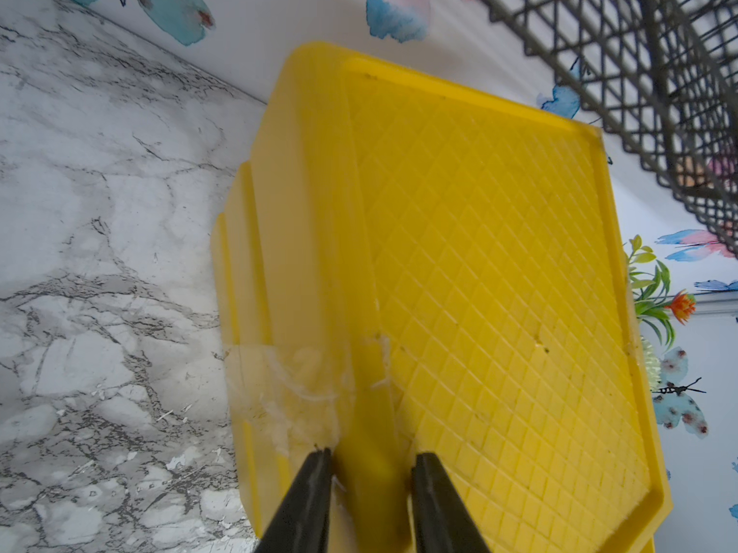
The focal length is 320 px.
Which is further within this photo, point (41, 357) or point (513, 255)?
point (41, 357)

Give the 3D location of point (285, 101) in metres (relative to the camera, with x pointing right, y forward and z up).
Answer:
(-0.024, 0.093, 0.047)

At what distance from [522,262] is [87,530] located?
1.020 feet

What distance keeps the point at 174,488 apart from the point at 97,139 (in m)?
0.255

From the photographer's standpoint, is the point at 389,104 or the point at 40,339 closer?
the point at 389,104

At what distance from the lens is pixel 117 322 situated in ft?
0.784

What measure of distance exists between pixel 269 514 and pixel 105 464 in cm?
15.2

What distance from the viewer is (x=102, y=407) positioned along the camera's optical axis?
22.8 centimetres

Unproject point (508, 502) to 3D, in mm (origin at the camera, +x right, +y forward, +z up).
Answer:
(45, 105, -69)

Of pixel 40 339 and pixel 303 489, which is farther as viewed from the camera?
pixel 40 339

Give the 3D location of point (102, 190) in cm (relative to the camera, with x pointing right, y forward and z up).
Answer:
(-20.1, 24.5, 6.1)

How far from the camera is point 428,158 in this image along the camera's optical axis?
0.107 meters

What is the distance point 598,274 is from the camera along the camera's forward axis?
0.155m

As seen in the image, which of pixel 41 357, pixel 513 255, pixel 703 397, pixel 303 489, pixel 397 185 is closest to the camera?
pixel 303 489

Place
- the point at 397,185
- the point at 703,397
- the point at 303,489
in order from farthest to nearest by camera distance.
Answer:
the point at 703,397 > the point at 397,185 > the point at 303,489

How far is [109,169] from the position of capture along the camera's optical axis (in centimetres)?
24.9

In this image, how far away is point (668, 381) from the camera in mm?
621

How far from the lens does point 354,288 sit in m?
0.081

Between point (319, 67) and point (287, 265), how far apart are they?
52 millimetres

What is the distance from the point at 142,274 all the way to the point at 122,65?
0.161 metres

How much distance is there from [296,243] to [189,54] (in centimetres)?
29.0

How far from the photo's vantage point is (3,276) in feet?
0.692

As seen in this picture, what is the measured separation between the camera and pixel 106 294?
238 millimetres
